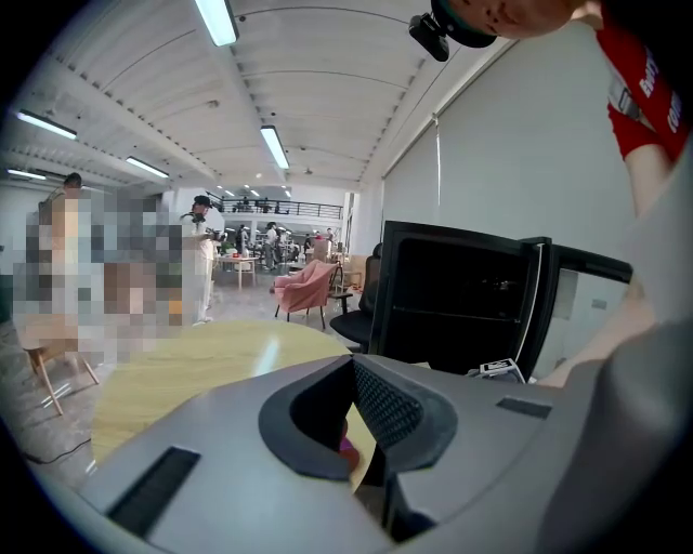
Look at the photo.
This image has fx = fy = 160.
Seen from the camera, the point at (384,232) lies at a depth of 0.33 m.
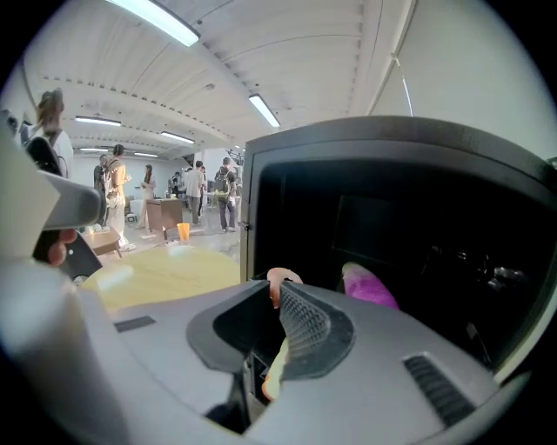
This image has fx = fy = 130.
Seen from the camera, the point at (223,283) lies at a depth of 0.36 m.
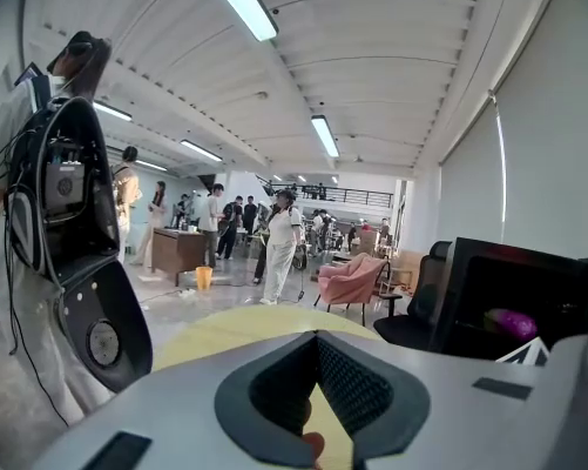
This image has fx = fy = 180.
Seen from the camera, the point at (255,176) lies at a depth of 4.83 m.
